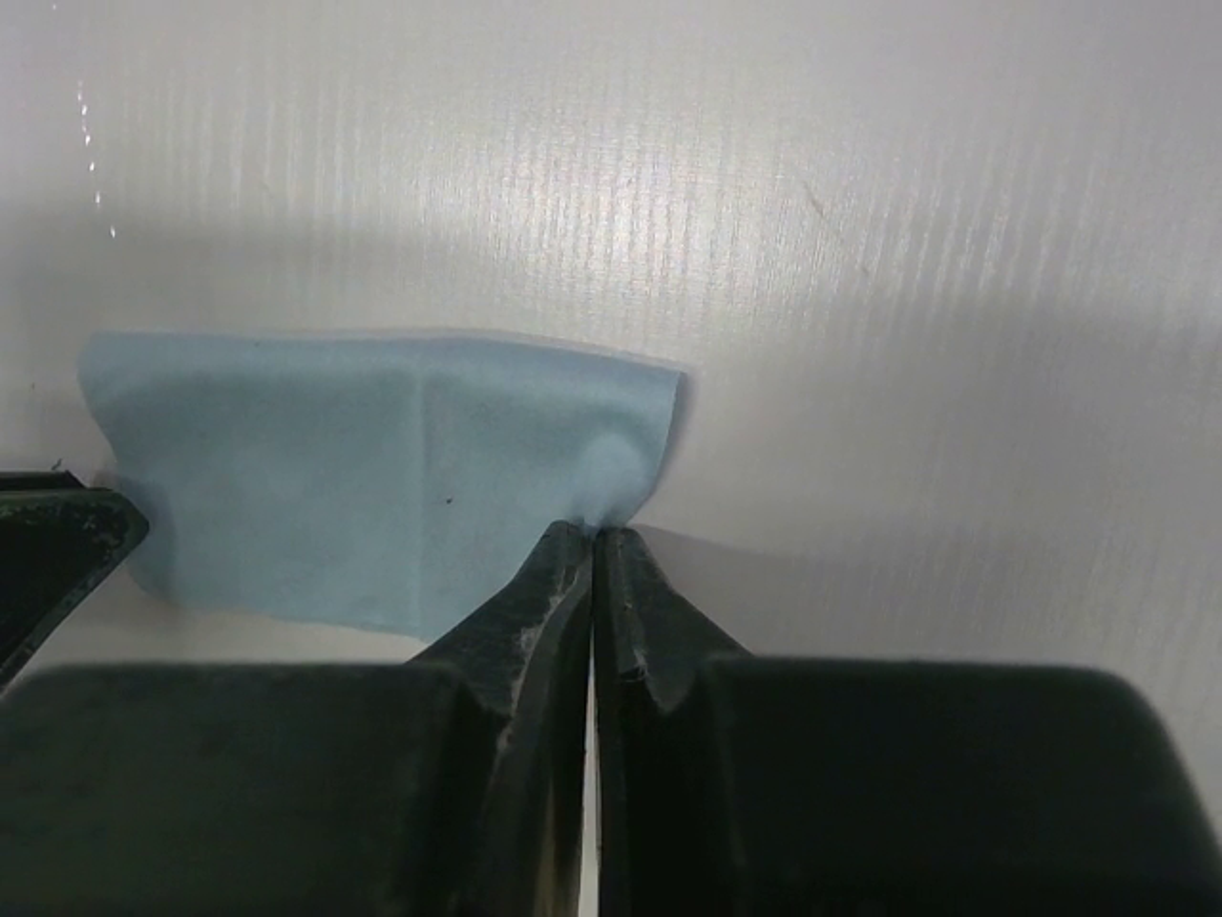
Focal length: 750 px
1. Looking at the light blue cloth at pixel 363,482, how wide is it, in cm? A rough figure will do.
7 cm
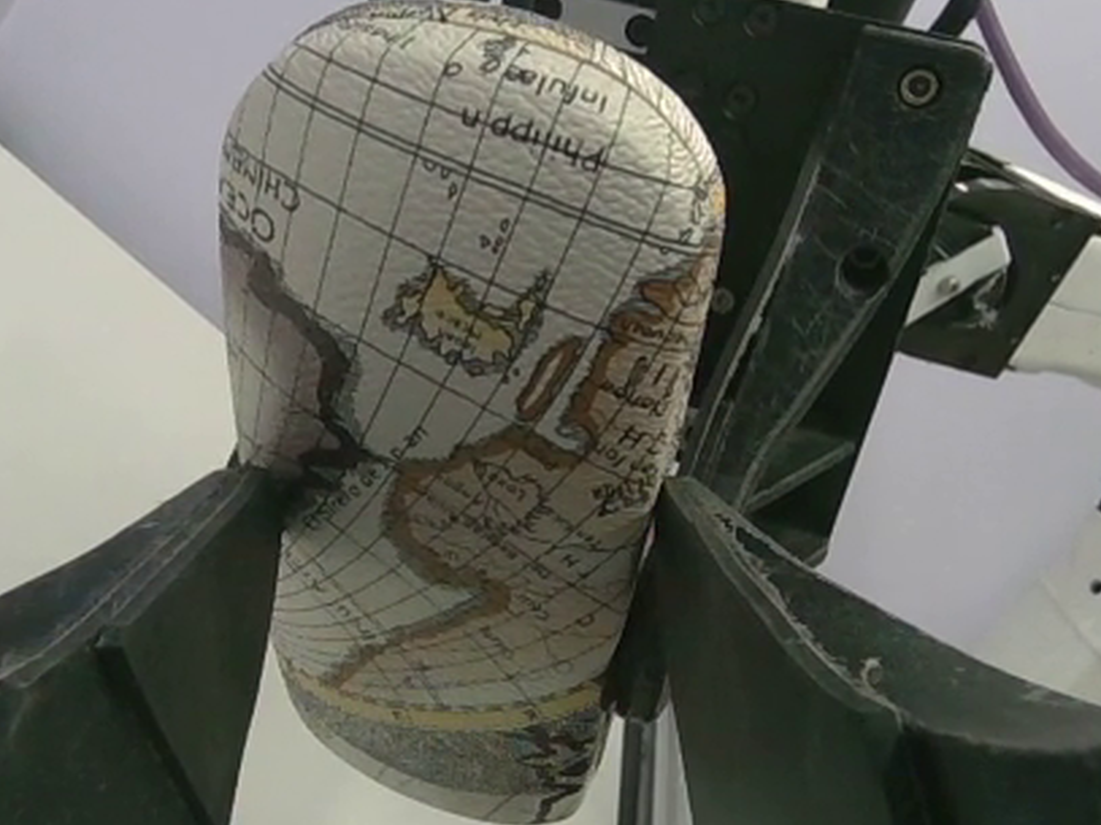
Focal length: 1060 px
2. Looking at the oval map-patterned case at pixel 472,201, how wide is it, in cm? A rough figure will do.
6 cm
